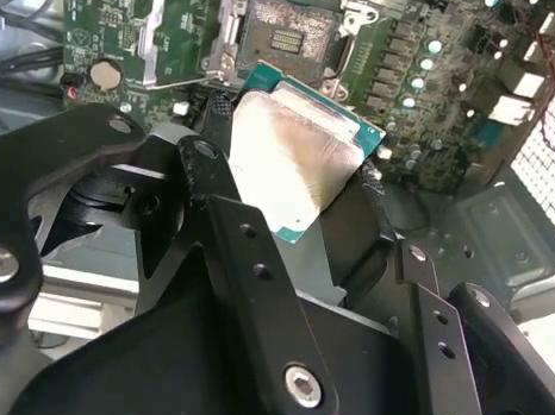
The spot at (409, 343) lies at roughly 9 cm from the camera.
Of the spot at (504, 153) and the spot at (528, 283), the one sitting further away is the spot at (504, 153).
Depth-wise, of the spot at (232, 396) and the spot at (459, 332), the nearer is the spot at (232, 396).
Measured from the camera, the spot at (170, 181) is 11 cm away.
The distance from the camera to the spot at (549, 17) is 28 cm.
